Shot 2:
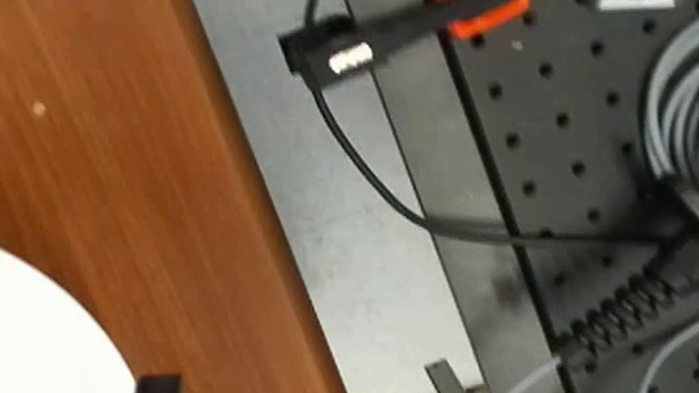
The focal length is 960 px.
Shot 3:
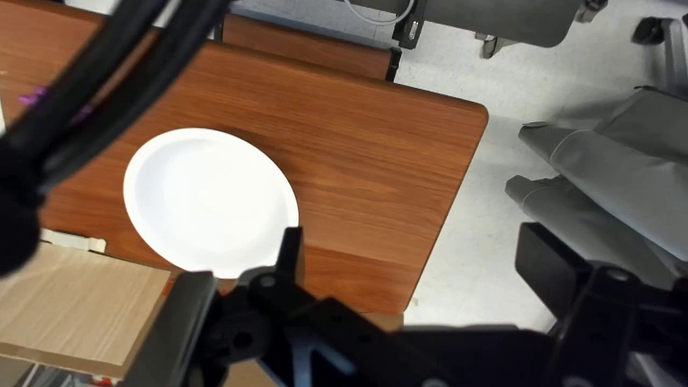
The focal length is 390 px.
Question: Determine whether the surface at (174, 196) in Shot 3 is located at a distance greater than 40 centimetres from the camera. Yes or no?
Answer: yes

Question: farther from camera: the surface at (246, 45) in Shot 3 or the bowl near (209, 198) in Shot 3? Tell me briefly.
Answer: The surface at (246, 45) in Shot 3 is the farther one.

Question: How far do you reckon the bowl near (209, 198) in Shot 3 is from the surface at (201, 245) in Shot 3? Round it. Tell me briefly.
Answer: They're about 7 centimetres apart.

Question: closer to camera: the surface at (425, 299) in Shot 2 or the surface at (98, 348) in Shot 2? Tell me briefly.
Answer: I'd say the surface at (98, 348) in Shot 2.

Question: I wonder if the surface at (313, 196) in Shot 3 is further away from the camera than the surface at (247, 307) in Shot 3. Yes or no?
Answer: yes

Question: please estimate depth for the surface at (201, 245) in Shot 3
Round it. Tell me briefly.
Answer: It's about 53 centimetres away.

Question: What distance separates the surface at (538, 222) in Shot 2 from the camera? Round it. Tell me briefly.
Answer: About 47 centimetres from the camera.

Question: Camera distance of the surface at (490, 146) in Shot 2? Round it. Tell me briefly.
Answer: Maybe 46 centimetres.

